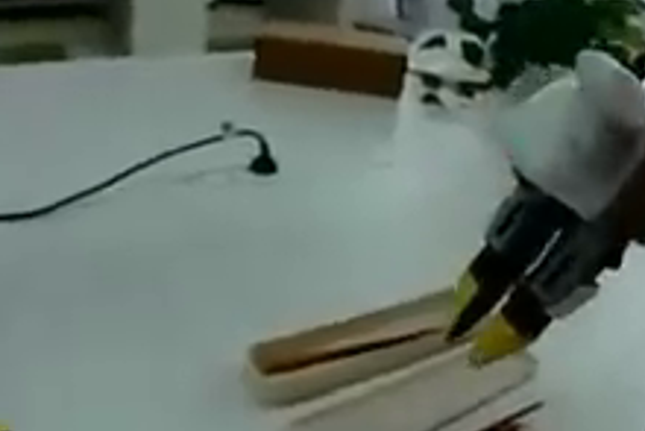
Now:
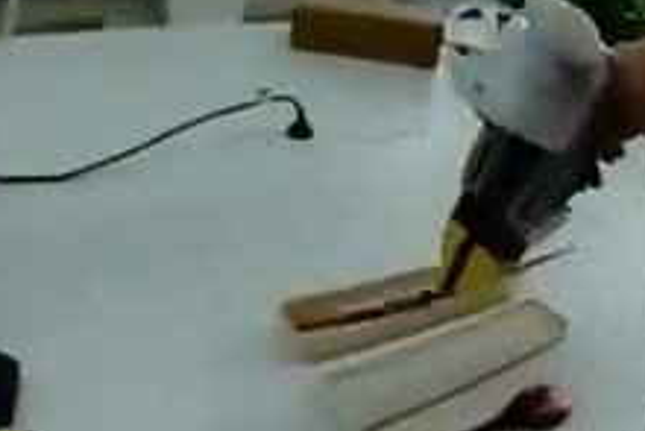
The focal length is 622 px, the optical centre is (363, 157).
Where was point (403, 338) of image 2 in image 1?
[371, 380]
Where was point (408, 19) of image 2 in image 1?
[373, 48]
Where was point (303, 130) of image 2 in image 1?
[267, 165]
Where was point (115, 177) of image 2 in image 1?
[78, 216]
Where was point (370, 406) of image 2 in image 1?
out of view
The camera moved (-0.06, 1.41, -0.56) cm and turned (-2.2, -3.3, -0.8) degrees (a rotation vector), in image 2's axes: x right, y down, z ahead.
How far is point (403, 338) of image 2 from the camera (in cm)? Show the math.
Match in image 1: (371, 380)
Lens distortion: too large to triangulate
Depth ≈ 49.2 cm
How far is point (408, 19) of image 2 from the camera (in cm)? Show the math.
Match in image 1: (373, 48)
Lens distortion: small
Corrected for the turn = (373, 48) rotated by (2.2, 3.3, 0.8) degrees = (411, 23)
Disparity in y = 23 − 19 = 4 px, too small to triangulate
Depth ≈ 118.0 cm
